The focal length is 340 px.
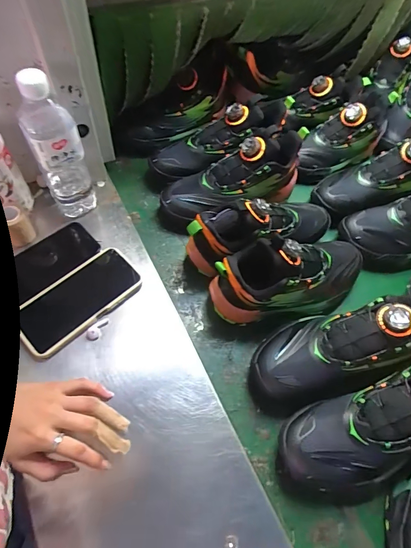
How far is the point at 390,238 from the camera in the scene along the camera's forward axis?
0.557 m

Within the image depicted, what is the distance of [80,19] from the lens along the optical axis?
38.5 cm

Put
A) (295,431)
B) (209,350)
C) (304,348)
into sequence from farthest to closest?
(209,350) > (304,348) > (295,431)

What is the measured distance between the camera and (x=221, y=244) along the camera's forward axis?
0.479 m

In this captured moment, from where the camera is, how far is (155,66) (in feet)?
1.717

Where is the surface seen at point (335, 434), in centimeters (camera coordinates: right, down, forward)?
(14.9, 18.6, 38.9)

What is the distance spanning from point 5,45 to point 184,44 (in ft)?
0.844

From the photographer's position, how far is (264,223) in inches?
18.69

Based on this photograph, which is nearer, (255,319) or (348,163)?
(255,319)

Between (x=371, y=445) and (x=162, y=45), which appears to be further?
(x=162, y=45)

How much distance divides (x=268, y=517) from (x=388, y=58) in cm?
86.9

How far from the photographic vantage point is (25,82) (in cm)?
37.3

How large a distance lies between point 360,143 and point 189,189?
343mm

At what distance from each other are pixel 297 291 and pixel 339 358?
10.2 centimetres

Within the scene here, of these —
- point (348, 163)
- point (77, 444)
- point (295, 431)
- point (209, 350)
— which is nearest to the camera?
point (77, 444)

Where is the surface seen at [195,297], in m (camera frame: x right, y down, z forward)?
(-0.015, 0.037, 0.529)

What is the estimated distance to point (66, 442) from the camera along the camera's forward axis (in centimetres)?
36.0

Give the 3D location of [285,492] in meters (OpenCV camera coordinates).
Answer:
(0.098, 0.268, 0.414)

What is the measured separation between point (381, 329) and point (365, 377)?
69 mm

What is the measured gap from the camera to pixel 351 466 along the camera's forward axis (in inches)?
15.15

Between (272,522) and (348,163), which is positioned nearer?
(272,522)

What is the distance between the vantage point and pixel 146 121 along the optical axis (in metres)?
0.614

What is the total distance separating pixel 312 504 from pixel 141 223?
0.473 metres
